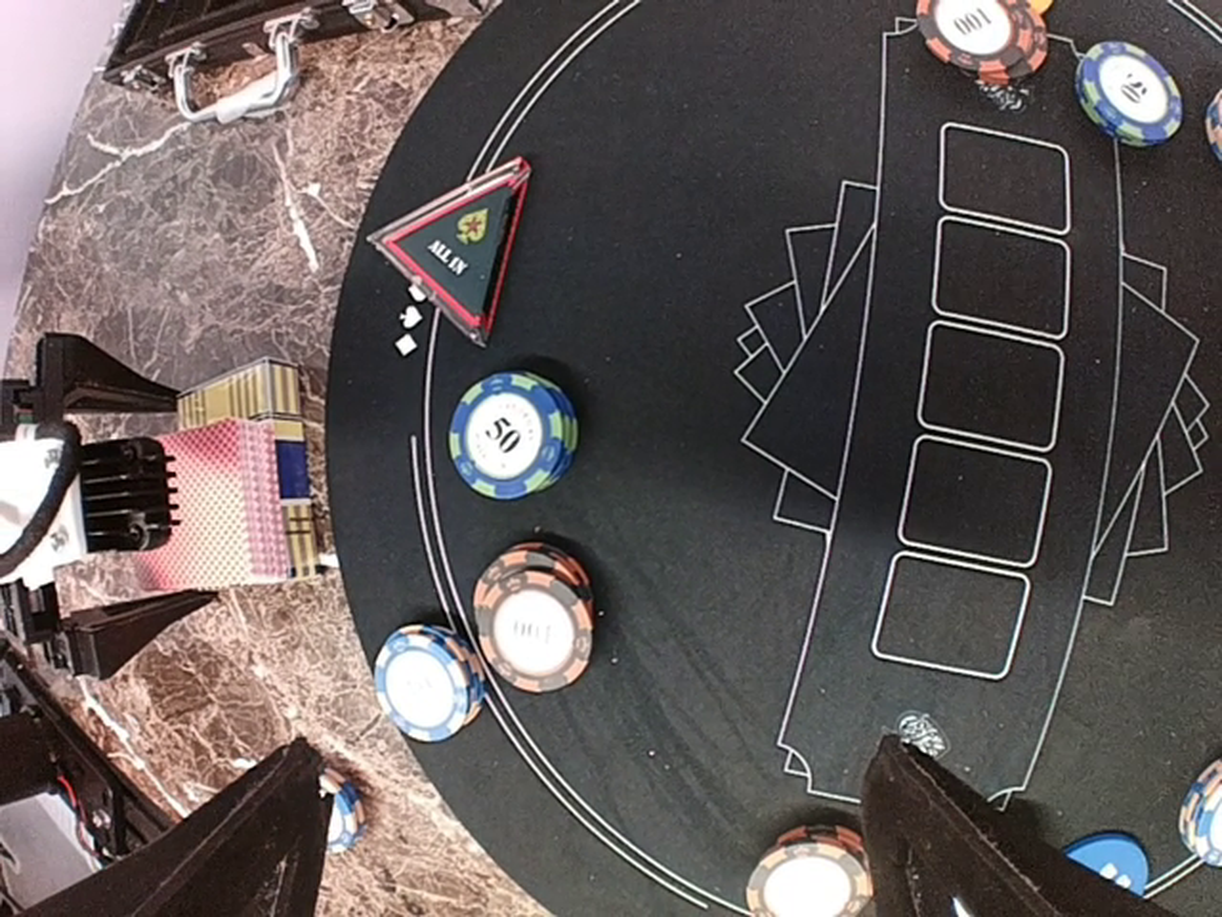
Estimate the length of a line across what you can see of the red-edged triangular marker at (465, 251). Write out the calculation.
Physical span ≈ 5.0 cm
Endpoints: (426, 291), (523, 194)
Apparent span = √((523 − 426)² + (291 − 194)²) = 137 px
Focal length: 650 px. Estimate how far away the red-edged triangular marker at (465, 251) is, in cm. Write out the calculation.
Distance = focal length × physical span / apparent span = 650 × 5.0 / 137 = 23.7 cm
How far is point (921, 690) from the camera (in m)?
0.176
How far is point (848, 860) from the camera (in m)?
0.168
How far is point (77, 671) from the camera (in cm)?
19.8
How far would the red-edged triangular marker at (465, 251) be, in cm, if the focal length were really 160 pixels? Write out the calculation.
Distance = focal length × physical span / apparent span = 160 × 5.0 / 137 = 5.8 cm
